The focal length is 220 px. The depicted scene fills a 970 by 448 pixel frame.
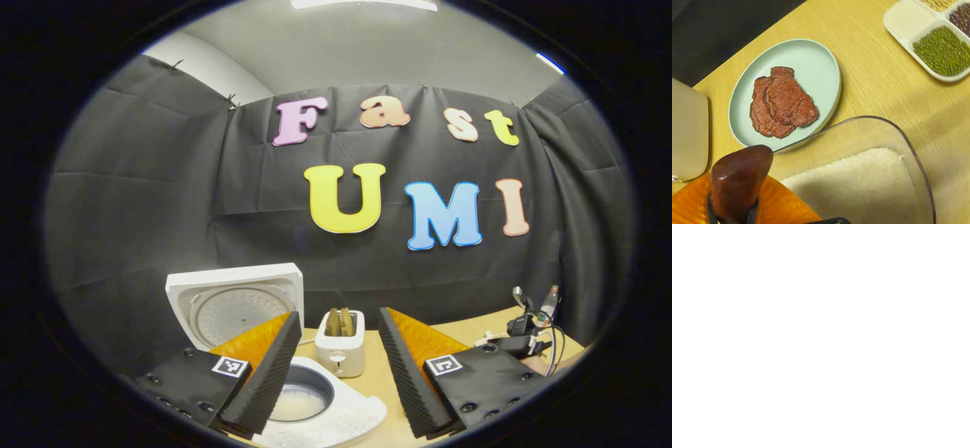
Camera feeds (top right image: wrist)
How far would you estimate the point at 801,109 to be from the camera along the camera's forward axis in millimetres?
316

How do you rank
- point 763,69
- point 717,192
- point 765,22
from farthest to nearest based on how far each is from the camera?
point 765,22
point 763,69
point 717,192

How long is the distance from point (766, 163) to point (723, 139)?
1.146ft

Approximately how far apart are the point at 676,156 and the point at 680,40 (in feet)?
1.166

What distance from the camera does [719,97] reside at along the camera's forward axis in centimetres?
44.6

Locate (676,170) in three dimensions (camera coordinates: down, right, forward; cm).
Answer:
(14.0, -25.4, 31.6)

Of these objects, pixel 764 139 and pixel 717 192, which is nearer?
pixel 717 192

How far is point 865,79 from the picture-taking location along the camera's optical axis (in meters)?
0.305

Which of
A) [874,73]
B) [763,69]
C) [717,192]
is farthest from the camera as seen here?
[763,69]

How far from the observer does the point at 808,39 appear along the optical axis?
35.4cm

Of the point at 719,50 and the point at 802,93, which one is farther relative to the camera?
the point at 719,50

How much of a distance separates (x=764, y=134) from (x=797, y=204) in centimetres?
24.4

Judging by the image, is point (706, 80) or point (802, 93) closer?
point (802, 93)

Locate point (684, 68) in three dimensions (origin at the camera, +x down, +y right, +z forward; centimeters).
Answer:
(-13.9, -38.7, 50.0)

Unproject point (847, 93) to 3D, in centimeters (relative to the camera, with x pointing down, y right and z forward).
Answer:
(-2.8, 4.0, 31.1)

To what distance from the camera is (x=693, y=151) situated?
342 millimetres

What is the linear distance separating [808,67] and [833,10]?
0.157 metres

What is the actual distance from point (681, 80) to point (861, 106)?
0.538 m

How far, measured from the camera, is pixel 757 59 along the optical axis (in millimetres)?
391

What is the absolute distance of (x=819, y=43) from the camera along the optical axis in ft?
1.113

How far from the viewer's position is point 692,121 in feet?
1.193

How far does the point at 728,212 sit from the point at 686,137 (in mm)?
321

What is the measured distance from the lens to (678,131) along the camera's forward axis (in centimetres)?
32.3
